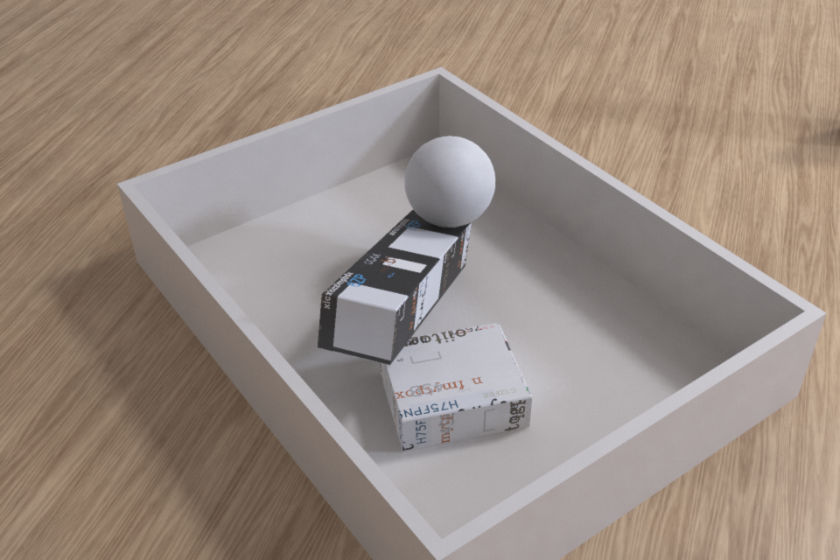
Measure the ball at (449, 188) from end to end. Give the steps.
Physical size ≈ 6.4 cm
Edges: (449, 136), (449, 227)
Size in pixels = 227 − 136 = 91 px
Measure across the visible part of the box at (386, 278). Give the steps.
Physical size ≈ 6.0 cm
Edges: (359, 258), (430, 311)
Size in pixels = √((430 − 359)² + (311 − 258)²) = 89 px
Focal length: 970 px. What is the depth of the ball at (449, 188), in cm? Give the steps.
Depth = focal length × physical size / size in pixels = 970 × 6.4 / 91 = 68.2 cm
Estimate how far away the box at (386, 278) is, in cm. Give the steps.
Depth = focal length × physical size / size in pixels = 970 × 6.0 / 89 = 65.4 cm
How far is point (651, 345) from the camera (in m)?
0.684
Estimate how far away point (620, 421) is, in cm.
63.0
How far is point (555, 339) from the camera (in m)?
0.690
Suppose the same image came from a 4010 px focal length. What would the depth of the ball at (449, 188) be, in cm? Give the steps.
Depth = focal length × physical size / size in pixels = 4010 × 6.4 / 91 = 282.0 cm
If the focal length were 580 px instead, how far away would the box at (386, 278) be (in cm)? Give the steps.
Depth = focal length × physical size / size in pixels = 580 × 6.0 / 89 = 39.1 cm
